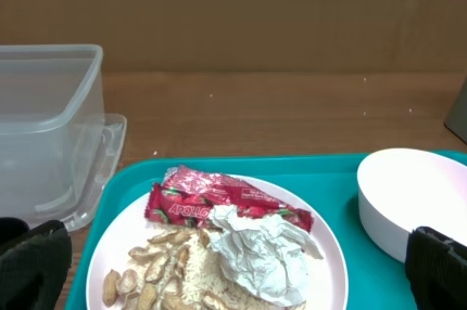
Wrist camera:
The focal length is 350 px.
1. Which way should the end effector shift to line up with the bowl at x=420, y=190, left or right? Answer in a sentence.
Relative to the gripper, the bowl at x=420, y=190 is on the right.
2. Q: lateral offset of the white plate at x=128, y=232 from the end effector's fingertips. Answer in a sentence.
The lateral move that lines the hand up with the white plate at x=128, y=232 is 9.3 cm to the left.
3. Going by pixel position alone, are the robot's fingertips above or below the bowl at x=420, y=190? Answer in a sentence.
The robot's fingertips appear below the bowl at x=420, y=190 in the photo.
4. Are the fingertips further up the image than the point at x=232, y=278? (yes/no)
Yes.
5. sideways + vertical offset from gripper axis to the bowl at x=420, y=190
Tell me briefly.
Move 17.5 cm to the right and 14.2 cm down.
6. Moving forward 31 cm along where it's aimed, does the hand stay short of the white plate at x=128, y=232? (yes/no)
No
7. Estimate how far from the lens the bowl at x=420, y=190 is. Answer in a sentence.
Seen from the camera, the bowl at x=420, y=190 lies at a depth of 34.0 cm.
